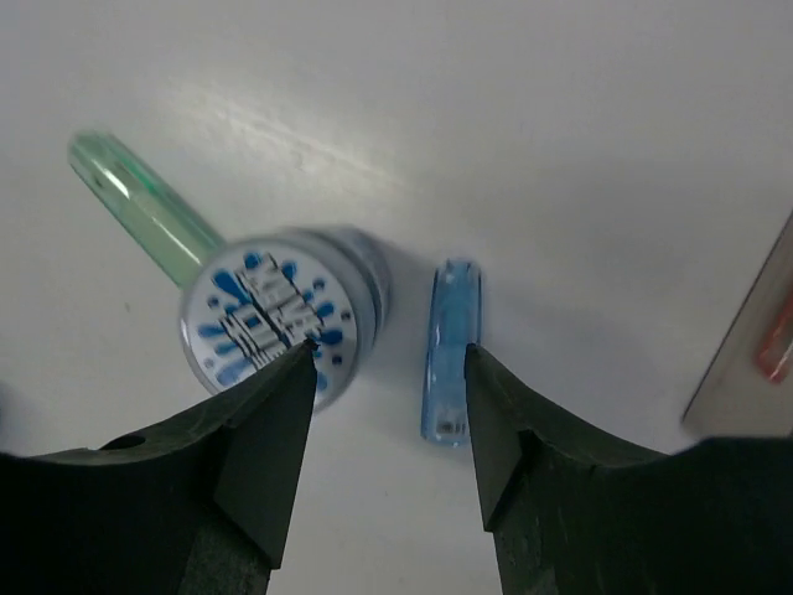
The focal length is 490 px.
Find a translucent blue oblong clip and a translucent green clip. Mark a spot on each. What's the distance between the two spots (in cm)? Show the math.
Translucent blue oblong clip: at (455, 309), depth ≈ 21.1 cm
Translucent green clip: at (169, 229), depth ≈ 21.6 cm
Gap across the image ≈ 13.2 cm
Depth gap = 21.6 - 21.1 = 0.5 cm
Straight-line distance = sqrt(gap across the image^2 + depth gap^2) = sqrt(13.2^2 + 0.5^2) = 13.2 cm
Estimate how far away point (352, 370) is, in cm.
16.0
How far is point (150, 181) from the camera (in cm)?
21.8
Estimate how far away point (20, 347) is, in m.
0.25
